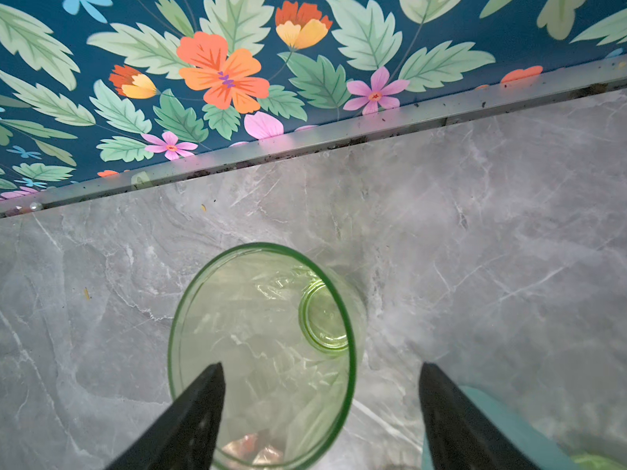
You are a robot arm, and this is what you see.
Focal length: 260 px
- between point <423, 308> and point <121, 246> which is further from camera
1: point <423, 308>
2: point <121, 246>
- 2
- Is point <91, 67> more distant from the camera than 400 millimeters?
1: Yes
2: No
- 2
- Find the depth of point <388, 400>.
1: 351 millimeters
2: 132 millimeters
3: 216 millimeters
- 3
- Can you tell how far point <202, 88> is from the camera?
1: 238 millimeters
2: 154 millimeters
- 1
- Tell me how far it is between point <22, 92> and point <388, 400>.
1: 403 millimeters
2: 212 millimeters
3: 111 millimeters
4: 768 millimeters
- 1
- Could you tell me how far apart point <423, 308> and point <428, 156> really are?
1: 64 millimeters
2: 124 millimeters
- 2
